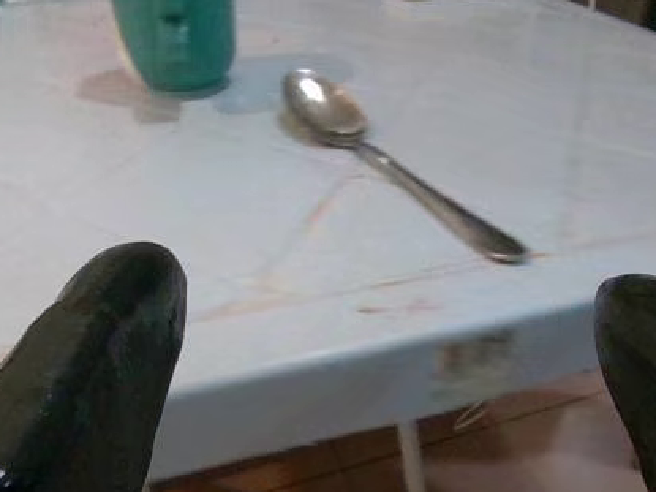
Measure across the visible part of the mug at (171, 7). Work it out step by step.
Actual span ≈ 7.0 cm
Opposite edges: (113, 9), (233, 6)
Apparent span = √((233 − 113)² + (9 − 6)²) = 120 px
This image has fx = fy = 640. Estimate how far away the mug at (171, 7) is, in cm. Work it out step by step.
Distance from the camera = focal length × actual span ÷ apparent span = 640 × 7.0 ÷ 120 = 37.3 cm
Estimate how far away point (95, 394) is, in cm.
6.6
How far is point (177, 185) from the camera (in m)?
0.313
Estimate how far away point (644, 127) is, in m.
0.392
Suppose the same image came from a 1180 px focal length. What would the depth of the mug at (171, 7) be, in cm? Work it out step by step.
Distance from the camera = focal length × actual span ÷ apparent span = 1180 × 7.0 ÷ 120 = 68.8 cm
